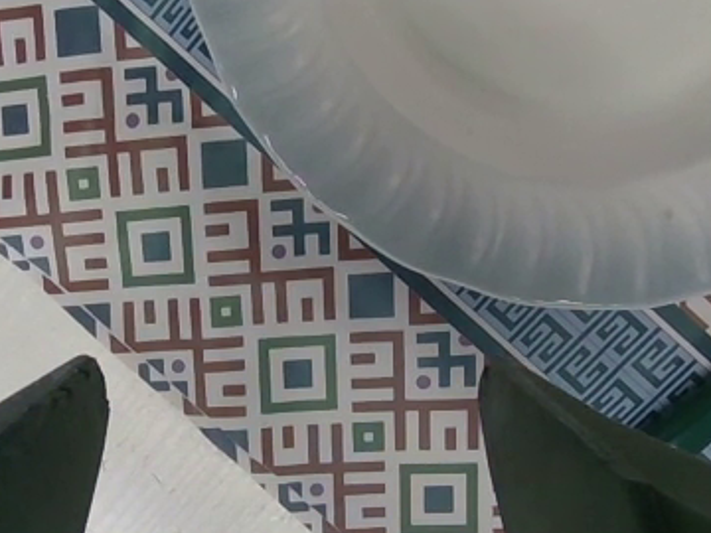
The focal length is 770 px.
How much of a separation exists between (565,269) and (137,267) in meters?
0.133

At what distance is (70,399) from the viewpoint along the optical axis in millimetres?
123

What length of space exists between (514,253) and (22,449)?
5.31 inches

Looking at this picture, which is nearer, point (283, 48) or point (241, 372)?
point (283, 48)

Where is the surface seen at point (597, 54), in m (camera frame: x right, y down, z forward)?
(0.068, -0.060, 0.222)

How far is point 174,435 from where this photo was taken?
25.6 centimetres

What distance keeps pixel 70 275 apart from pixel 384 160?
11.6 centimetres

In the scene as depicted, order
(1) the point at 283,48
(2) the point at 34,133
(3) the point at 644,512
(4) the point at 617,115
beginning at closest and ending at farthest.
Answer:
(3) the point at 644,512
(1) the point at 283,48
(4) the point at 617,115
(2) the point at 34,133

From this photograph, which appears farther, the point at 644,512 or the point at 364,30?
the point at 364,30

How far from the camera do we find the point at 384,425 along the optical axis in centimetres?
25.1

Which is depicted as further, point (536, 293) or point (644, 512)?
point (536, 293)

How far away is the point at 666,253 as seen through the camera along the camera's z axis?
0.199 metres

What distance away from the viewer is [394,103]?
0.207 m

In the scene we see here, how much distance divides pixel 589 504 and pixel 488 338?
0.147 meters

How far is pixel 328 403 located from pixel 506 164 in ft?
0.318

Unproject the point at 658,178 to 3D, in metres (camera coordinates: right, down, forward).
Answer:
(0.077, -0.022, 0.203)

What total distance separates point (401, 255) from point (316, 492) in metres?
0.098

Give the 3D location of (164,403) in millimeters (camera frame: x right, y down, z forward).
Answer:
(-64, 46, 254)

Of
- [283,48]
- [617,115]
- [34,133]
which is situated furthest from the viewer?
[34,133]

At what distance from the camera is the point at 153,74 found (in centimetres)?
23.8

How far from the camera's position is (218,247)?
0.799 ft

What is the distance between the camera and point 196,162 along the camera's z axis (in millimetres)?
240

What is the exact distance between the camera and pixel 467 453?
0.250 meters
